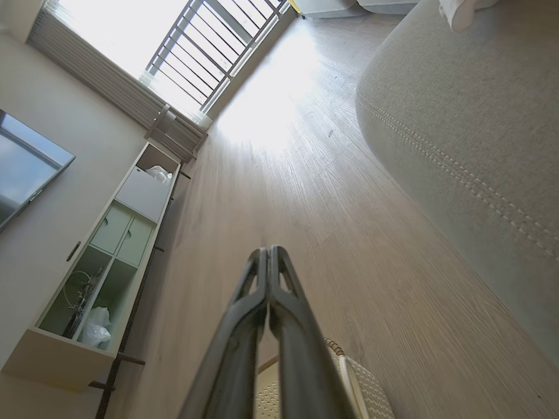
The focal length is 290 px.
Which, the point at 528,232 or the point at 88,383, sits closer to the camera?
the point at 528,232

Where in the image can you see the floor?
[267, 110]

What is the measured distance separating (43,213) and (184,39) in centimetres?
250.4

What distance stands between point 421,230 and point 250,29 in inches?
136.89

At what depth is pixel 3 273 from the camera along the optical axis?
1.390m

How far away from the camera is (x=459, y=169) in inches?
8.87

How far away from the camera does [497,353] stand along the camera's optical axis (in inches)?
16.74

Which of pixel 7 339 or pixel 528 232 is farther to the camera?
pixel 7 339

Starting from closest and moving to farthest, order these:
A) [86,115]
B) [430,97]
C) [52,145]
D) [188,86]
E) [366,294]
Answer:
1. [430,97]
2. [366,294]
3. [52,145]
4. [86,115]
5. [188,86]

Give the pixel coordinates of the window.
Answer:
(121,29)

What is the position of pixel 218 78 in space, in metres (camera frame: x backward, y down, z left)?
(-3.502, -1.608, 0.747)

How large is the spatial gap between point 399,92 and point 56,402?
69.85 inches

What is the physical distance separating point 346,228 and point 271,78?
6.516 ft

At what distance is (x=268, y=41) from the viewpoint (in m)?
3.207

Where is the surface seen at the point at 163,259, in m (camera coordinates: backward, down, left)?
(-1.965, 0.348, 0.801)

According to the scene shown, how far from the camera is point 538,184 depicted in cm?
17.0

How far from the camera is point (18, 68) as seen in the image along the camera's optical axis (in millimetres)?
2502

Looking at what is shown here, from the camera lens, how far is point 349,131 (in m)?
1.051

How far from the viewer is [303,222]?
966mm
